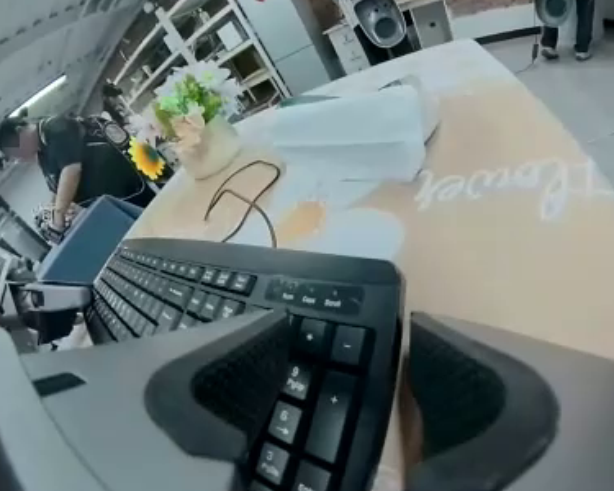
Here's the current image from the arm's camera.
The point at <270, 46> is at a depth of 211.8 centimeters.
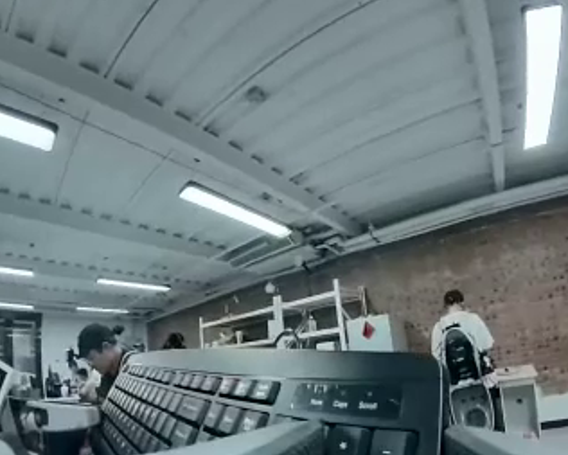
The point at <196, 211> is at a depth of 342.2 centimeters.
